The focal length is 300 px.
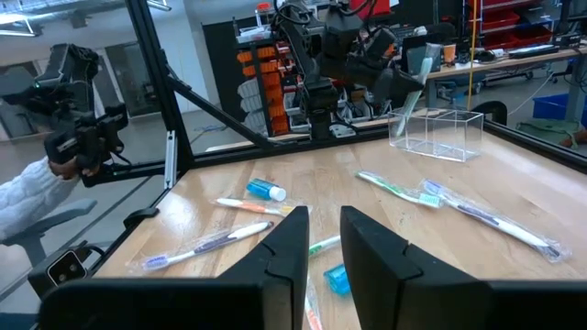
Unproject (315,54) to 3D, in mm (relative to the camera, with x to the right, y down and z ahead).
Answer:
(42, -231, 609)

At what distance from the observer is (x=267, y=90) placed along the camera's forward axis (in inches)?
107.02

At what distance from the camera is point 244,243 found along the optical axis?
0.416 m

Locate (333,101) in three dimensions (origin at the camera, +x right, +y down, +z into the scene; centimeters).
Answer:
(9.0, -15.6, 70.9)

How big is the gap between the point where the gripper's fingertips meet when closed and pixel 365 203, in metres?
0.368

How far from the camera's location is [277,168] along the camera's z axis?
0.673 meters

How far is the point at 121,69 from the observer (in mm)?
4518

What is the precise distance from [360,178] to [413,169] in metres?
0.098

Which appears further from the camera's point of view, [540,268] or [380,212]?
[380,212]

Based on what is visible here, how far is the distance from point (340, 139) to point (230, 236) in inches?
16.41

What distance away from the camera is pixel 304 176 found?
23.70 inches

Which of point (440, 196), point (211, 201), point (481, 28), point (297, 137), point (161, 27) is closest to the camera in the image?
point (440, 196)

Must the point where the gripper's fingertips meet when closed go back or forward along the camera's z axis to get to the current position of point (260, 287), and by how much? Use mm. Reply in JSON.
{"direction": "back", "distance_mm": 74}

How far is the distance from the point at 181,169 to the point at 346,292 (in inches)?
23.04

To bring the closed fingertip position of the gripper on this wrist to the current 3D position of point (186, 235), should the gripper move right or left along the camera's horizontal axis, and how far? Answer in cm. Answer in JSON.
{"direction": "left", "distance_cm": 18.0}

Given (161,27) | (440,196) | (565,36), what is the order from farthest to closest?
1. (161,27)
2. (565,36)
3. (440,196)

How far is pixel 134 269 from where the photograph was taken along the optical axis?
39.8cm

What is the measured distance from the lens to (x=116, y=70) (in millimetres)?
4515

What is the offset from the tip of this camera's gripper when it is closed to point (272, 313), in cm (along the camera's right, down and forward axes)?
(-1.4, 0.1, -7.0)

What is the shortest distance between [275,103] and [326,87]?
6.828 feet

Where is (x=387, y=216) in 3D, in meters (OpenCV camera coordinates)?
(0.130, 0.071, 0.419)

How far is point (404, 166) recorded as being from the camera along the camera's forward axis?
22.40 inches

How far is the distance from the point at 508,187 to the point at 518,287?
0.496m

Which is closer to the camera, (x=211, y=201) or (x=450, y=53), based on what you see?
(x=211, y=201)

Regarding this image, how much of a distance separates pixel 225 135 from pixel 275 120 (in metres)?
1.179

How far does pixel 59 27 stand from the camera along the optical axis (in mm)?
4257

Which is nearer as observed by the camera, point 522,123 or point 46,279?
point 46,279
